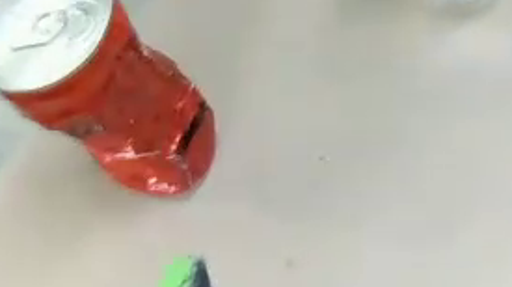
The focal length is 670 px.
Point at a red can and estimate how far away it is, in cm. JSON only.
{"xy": [95, 81], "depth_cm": 20.6}
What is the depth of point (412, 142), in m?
0.31
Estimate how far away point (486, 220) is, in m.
0.29
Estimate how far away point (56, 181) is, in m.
0.31
